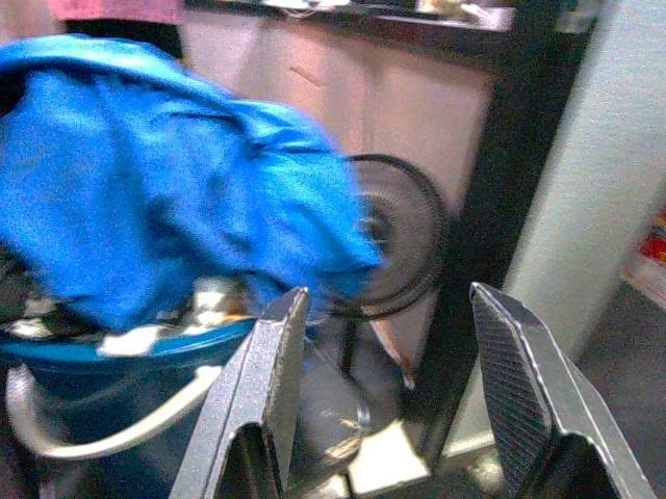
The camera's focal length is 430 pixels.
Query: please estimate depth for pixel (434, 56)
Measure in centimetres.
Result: 83.8 cm
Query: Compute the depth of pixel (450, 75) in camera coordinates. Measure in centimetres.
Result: 80.3 cm
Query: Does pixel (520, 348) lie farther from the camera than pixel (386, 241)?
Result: nope
